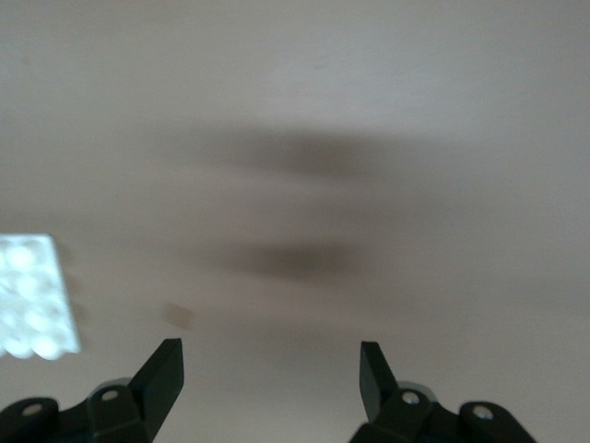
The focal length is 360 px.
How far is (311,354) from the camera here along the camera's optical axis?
34.3 cm

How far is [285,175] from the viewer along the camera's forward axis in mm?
299

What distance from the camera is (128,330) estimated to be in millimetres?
362

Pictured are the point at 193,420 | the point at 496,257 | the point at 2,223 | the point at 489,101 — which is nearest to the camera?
the point at 489,101

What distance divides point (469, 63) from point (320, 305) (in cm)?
23.0

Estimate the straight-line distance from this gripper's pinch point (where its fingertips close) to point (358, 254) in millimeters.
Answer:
162

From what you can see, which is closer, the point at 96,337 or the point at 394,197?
the point at 394,197

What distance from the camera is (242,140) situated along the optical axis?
0.295 m

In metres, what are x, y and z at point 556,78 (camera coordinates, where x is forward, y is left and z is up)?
(0.255, -0.187, 0.104)

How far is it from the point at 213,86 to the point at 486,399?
37.2cm

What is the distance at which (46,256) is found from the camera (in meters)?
0.348

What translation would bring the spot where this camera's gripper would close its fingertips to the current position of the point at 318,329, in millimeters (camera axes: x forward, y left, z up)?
(171, -31, -40)

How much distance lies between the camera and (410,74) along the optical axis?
0.874ft

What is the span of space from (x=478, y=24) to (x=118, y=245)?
0.351 metres

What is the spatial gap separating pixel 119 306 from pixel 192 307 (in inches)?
3.04

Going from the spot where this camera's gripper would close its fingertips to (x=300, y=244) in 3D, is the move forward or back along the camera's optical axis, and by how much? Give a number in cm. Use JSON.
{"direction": "forward", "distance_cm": 15.0}

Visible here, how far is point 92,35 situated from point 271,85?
15.3cm

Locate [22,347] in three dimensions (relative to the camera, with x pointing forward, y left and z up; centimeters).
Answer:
(38.2, 29.7, -13.5)

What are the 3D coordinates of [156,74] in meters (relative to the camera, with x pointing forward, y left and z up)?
(0.290, 0.115, 0.121)

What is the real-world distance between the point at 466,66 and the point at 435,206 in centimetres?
10.6

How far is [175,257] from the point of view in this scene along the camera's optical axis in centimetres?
33.3

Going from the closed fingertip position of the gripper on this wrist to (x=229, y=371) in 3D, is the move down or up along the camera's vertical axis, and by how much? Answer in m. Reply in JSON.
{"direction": "down", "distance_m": 0.091}

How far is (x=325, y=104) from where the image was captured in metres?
0.280

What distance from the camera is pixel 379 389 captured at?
0.379 ft

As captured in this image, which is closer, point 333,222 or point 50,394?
point 333,222

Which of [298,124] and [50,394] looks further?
[50,394]

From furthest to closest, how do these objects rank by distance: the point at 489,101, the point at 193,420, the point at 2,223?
the point at 193,420
the point at 2,223
the point at 489,101
